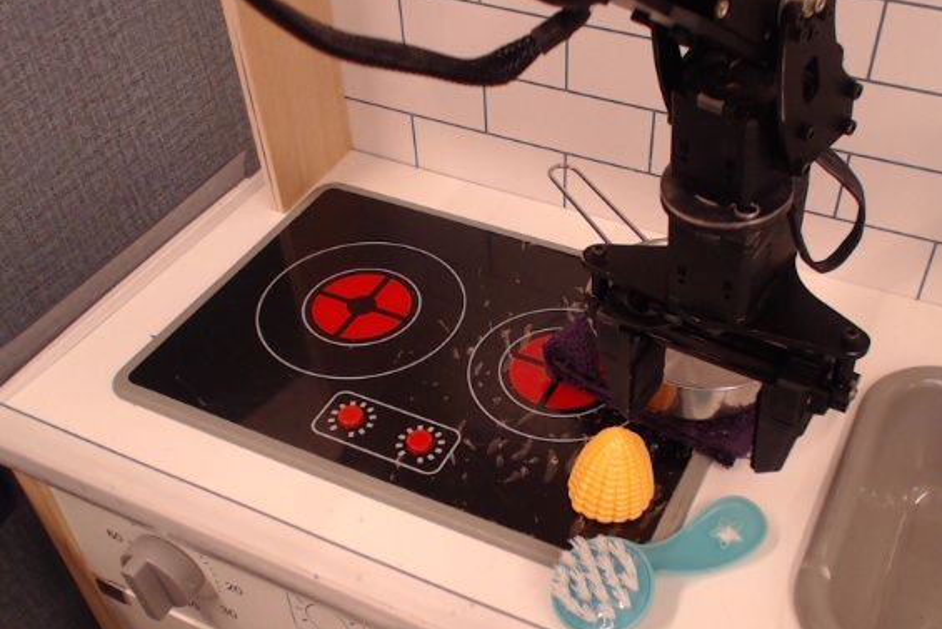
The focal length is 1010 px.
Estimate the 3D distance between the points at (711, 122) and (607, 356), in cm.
11.0
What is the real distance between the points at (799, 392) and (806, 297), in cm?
3.3
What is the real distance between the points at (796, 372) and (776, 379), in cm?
0.7
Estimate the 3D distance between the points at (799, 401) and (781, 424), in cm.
1.5
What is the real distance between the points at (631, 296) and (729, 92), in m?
0.10
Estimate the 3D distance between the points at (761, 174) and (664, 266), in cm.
6.7
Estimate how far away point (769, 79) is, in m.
0.28
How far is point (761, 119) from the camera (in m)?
0.27
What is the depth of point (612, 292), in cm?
35.9
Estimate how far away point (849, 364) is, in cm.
32.4
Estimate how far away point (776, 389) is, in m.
0.33
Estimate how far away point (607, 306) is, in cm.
36.0
